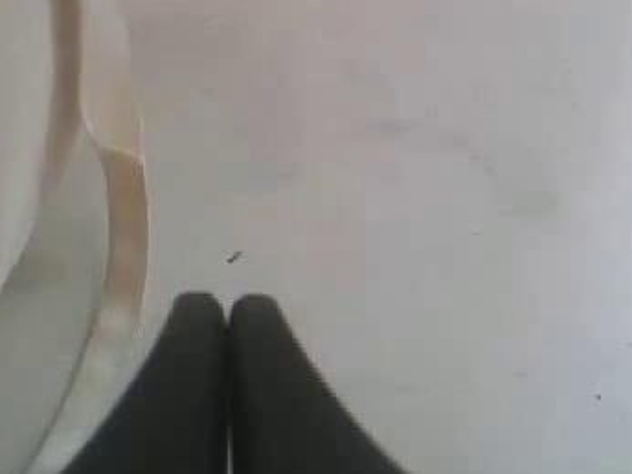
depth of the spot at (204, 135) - 41 cm
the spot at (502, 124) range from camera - 43 cm
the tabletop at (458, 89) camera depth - 45 cm
